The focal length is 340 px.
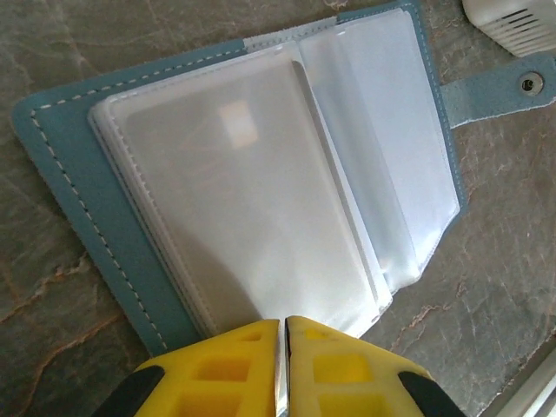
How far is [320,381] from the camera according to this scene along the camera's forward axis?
7.0cm

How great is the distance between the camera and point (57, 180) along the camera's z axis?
7.3cm

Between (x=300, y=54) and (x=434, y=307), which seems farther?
(x=434, y=307)

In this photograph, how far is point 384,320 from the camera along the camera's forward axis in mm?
136

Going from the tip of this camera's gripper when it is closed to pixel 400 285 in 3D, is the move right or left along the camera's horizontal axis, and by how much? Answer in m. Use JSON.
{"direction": "right", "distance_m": 0.051}

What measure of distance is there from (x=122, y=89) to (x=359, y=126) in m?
0.081

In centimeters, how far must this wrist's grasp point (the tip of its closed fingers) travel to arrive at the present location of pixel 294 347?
2.1

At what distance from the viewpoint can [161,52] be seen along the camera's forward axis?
0.089 meters

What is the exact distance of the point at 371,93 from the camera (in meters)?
0.130

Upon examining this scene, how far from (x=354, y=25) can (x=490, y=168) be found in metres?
0.131

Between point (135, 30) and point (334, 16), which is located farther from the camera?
point (334, 16)

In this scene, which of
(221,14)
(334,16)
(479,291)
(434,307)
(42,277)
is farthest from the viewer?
(479,291)

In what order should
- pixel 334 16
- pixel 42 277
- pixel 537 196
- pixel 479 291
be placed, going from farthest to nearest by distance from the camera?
pixel 537 196 > pixel 479 291 > pixel 334 16 > pixel 42 277

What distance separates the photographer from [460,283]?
17.3 centimetres

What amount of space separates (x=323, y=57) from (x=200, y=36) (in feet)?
0.138

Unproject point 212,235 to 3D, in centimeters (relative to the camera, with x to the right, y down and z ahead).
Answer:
(-1.6, 0.7, 9.0)

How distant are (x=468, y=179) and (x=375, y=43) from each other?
0.096 metres

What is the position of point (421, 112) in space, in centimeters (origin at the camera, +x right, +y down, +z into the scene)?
(6.7, -4.4, 15.4)

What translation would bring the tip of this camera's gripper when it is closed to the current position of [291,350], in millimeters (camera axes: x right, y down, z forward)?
(3, -5, -22)

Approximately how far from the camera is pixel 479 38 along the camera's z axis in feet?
0.663

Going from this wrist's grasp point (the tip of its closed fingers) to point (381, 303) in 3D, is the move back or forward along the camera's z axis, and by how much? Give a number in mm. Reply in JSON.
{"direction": "forward", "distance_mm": 36}

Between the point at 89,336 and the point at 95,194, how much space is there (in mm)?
32

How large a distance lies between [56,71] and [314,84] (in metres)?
0.073

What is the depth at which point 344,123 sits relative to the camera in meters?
0.120

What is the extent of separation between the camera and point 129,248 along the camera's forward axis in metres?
0.080

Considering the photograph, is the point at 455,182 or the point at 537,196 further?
the point at 537,196

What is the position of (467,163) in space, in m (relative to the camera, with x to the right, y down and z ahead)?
(0.106, -0.025, 0.185)
